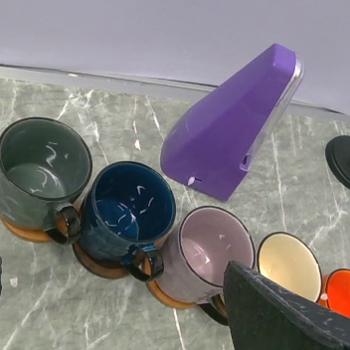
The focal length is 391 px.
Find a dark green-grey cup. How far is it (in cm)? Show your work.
Pixel: (40, 168)
Edge pixels: (35, 230), (49, 118)
Apparent size = sqrt((49 - 35)^2 + (230 - 118)^2) = 113 px
Actual size: about 11.4 cm
Distance = focal length * actual size / apparent size = 391 * 11.4 / 113 = 39.4 cm
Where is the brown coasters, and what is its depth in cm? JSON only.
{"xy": [22, 233], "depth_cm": 41.8}
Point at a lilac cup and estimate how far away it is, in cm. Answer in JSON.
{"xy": [213, 253], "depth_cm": 45.5}
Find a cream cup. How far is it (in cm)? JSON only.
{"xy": [289, 266], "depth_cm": 45.5}
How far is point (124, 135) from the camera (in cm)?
53.8
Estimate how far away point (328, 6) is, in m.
0.532
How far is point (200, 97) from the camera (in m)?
0.631
